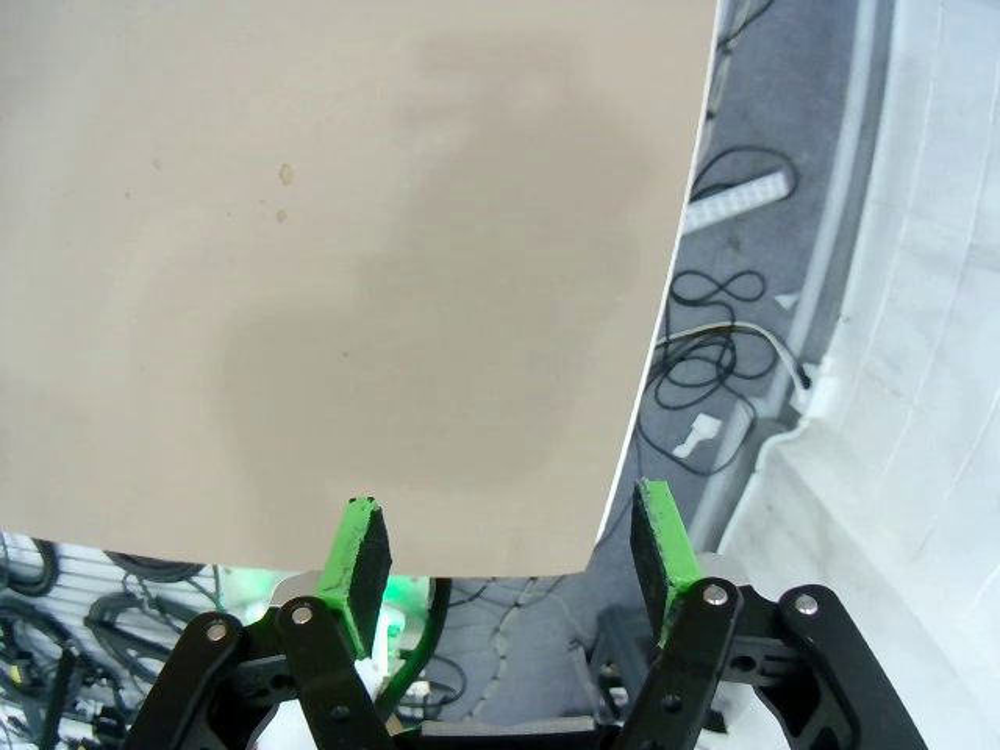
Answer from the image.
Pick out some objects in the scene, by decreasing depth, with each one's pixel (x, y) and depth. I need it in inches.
white cable: [499, 641], 70.1 in
black cable: [691, 371], 58.7 in
white cable: [783, 352], 57.8 in
white power strip: [721, 207], 50.1 in
black cable: [697, 189], 49.2 in
black cable: [124, 646], 22.4 in
black cable: [152, 569], 21.0 in
black cable: [39, 583], 20.6 in

